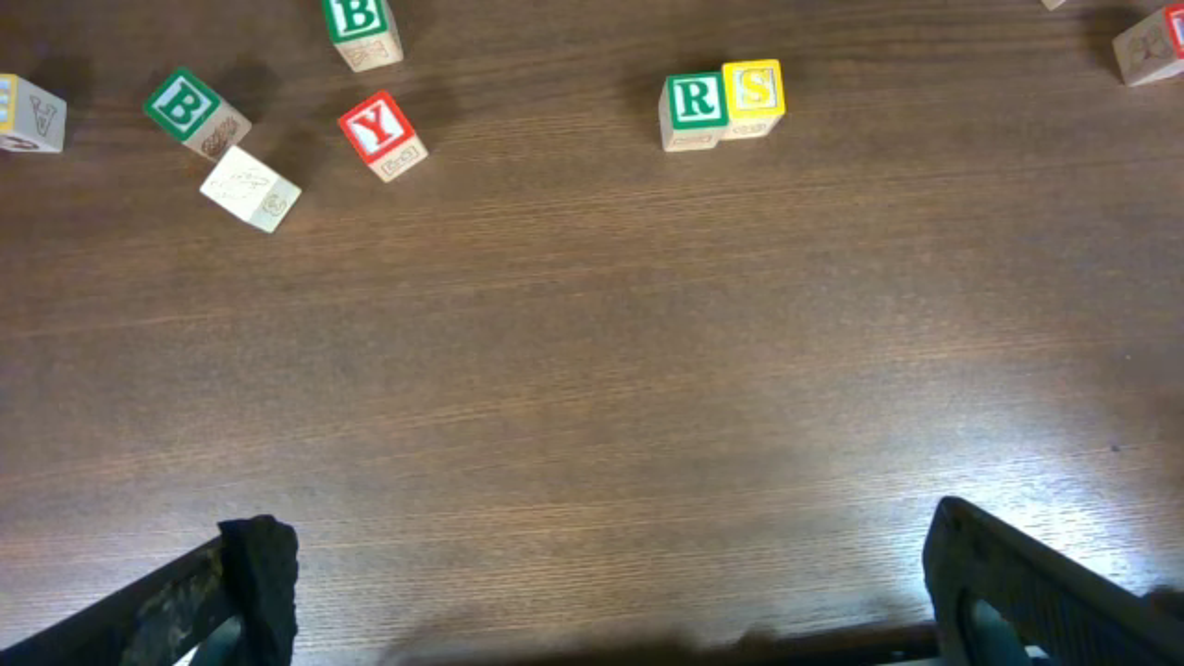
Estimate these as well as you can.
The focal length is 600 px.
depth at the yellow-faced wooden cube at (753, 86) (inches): 12.3
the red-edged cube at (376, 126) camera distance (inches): 12.1
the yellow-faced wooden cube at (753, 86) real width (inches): 1.2
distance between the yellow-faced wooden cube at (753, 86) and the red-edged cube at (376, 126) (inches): 7.8
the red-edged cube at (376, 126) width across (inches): 1.2
